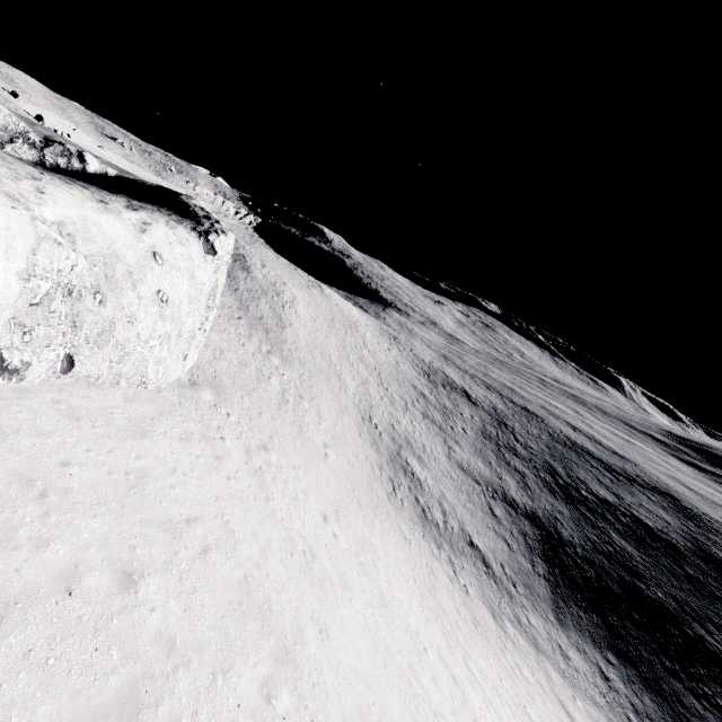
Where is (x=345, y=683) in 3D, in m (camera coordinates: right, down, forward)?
(-0.41, 8.68, 9.73)

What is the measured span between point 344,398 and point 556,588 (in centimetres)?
2790

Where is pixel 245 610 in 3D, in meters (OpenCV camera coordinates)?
(-2.88, 6.22, 8.99)

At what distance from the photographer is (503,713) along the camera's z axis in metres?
17.1

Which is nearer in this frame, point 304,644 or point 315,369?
point 304,644

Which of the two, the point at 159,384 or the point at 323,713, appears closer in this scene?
the point at 323,713

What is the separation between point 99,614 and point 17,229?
8329 mm

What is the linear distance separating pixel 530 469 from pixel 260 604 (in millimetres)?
54021

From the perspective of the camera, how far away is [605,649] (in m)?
31.2

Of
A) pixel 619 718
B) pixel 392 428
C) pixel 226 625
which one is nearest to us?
pixel 226 625

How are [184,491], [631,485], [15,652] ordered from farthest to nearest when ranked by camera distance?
[631,485] → [184,491] → [15,652]

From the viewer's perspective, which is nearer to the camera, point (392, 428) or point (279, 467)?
point (279, 467)

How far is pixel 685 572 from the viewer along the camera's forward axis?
45.6 m

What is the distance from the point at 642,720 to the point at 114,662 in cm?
3823

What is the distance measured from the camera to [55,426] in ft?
29.7

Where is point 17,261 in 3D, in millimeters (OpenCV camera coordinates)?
(-7828, -2275, 8227)

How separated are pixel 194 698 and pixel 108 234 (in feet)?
42.1

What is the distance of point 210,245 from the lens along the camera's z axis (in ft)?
57.3

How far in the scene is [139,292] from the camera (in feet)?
42.9

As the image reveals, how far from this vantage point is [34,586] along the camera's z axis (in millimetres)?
5805

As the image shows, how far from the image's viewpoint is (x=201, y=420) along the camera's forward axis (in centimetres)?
1623

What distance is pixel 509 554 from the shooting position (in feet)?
118

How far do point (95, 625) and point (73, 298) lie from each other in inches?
340
